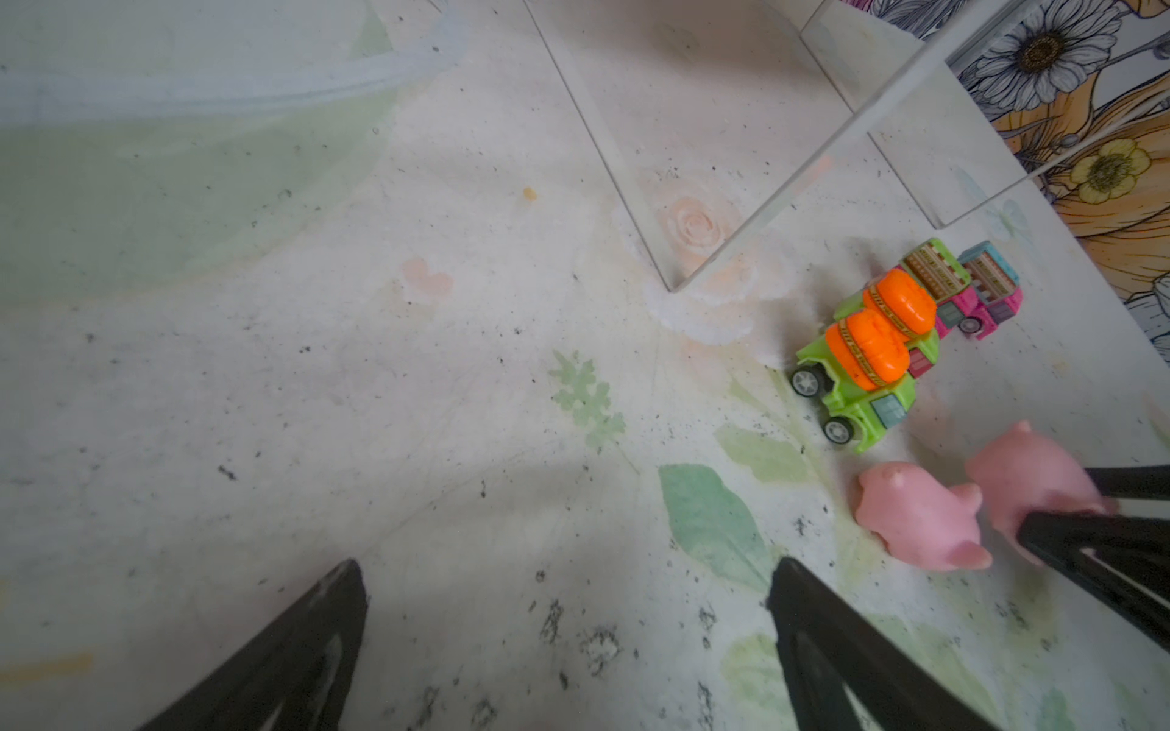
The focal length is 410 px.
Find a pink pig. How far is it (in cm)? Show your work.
Location: (920, 513)
Edges: (910, 564), (937, 482)
Apparent size = √((937 - 910)² + (564 - 482)²) = 86 px
True size ≈ 3.3 cm
Depth = focal length · true size / apparent size = 410 · 3.3 / 86 = 15.7 cm
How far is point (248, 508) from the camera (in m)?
0.097
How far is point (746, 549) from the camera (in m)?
0.144
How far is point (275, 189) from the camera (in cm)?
13.0
